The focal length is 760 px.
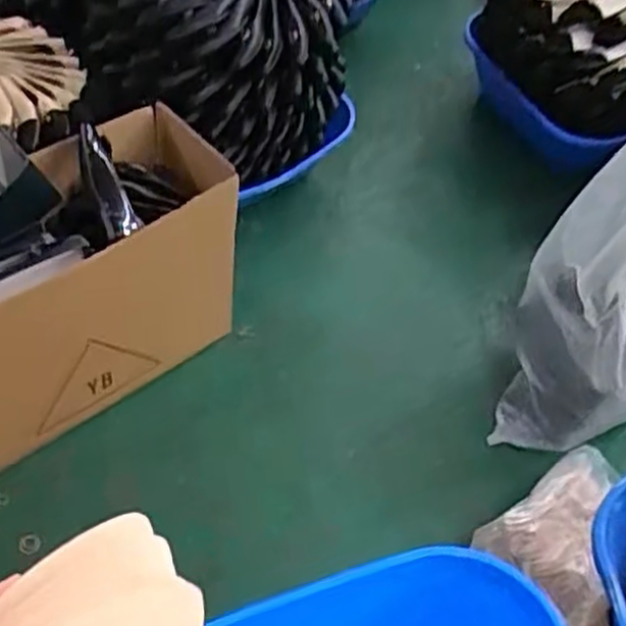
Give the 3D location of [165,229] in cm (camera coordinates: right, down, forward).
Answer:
(-24.8, -13.0, 127.5)

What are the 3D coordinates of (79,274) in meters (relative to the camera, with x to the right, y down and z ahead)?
(-0.384, -0.058, 1.228)

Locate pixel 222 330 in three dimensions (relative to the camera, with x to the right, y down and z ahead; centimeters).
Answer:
(-18.4, 4.2, 151.7)

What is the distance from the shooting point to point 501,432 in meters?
1.565

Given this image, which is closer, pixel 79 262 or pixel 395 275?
pixel 79 262

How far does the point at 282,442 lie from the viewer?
1.605 metres

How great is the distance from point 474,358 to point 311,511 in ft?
1.564

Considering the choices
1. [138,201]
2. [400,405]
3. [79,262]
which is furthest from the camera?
[400,405]

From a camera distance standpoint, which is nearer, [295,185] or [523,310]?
[523,310]

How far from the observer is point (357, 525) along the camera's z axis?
1.526 m

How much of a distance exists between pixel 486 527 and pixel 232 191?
71.7cm

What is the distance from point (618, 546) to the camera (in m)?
0.966

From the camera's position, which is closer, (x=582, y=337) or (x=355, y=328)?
(x=582, y=337)

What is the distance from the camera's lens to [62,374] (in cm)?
138.6

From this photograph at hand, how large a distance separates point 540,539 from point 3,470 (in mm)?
1049

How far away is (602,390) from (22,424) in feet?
3.545

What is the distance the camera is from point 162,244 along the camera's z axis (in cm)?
128.8

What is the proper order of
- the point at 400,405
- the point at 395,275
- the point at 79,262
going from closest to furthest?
the point at 79,262 → the point at 400,405 → the point at 395,275

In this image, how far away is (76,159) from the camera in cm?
137.8

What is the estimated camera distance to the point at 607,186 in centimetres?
154.5

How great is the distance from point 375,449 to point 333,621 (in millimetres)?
744

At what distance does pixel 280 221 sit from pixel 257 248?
0.116 meters

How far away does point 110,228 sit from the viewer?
1255 mm
